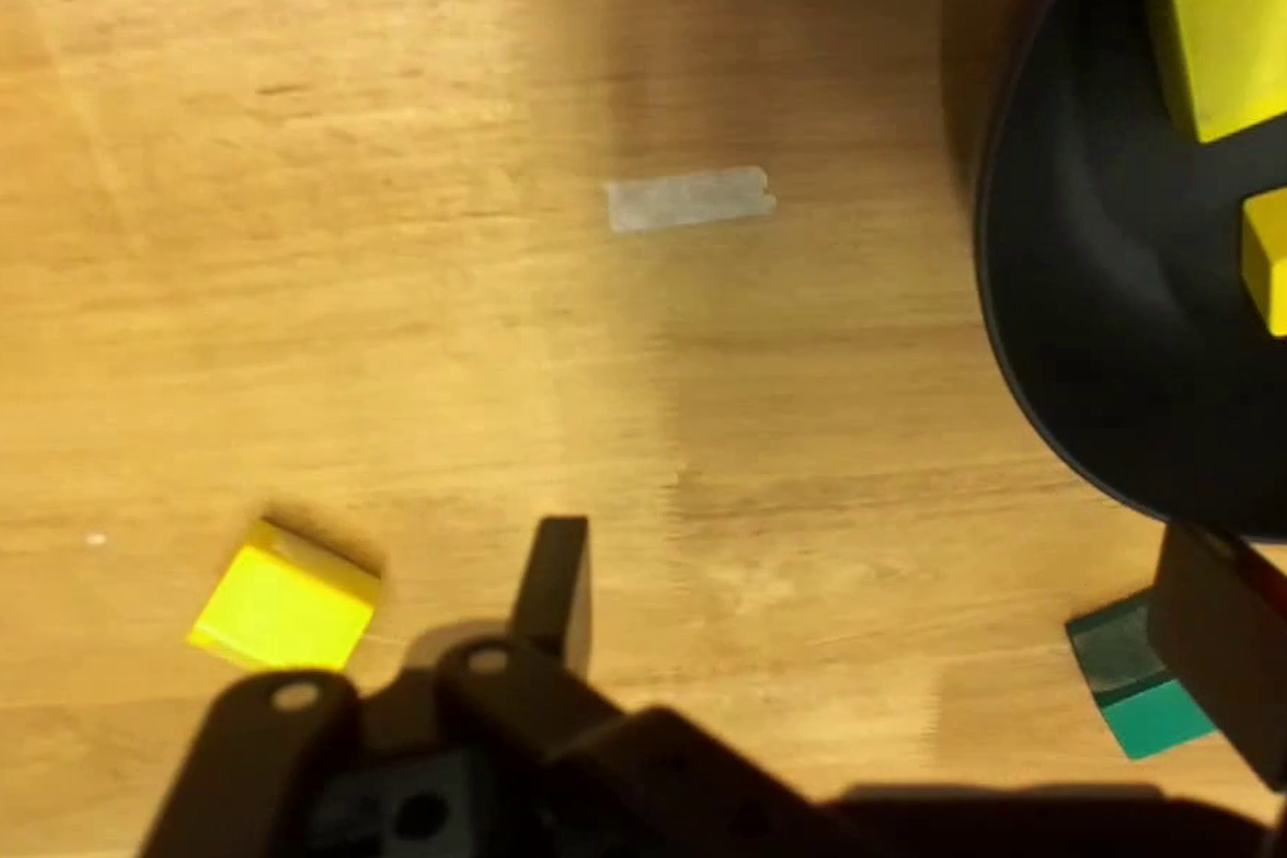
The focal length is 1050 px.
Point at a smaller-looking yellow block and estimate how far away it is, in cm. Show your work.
Position in the image: (285, 615)
Edge pixels: (222, 578), (356, 645)
Size in the image = √((356 - 222)² + (645 - 578)²) = 150 px
True size ≈ 4.0 cm
Depth = focal length × true size / size in the image = 1050 × 4.0 / 150 = 28.0 cm
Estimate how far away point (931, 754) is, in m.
0.370
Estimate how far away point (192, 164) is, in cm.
25.7
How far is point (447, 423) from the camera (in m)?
0.297
